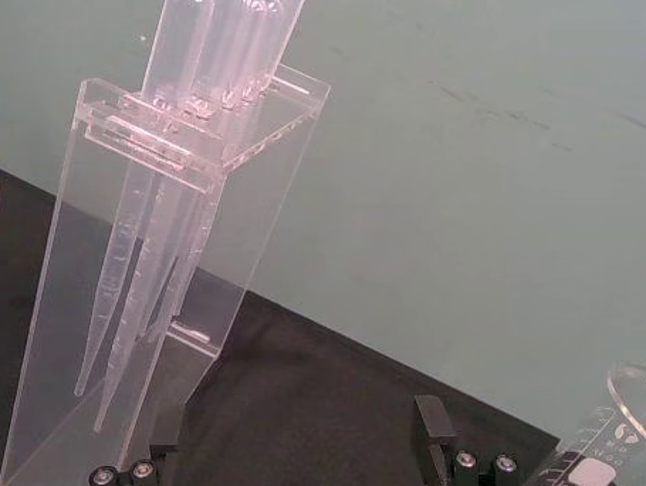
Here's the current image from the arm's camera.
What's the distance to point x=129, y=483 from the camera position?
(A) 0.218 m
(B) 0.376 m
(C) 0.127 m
C

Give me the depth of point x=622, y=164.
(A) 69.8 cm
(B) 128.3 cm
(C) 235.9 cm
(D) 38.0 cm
A

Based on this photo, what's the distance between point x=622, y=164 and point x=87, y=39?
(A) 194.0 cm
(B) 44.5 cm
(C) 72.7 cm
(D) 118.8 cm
C

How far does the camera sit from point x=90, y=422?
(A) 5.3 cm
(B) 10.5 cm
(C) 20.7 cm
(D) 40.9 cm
C

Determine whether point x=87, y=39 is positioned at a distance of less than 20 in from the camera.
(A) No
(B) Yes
A

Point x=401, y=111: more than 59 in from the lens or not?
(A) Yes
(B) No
B

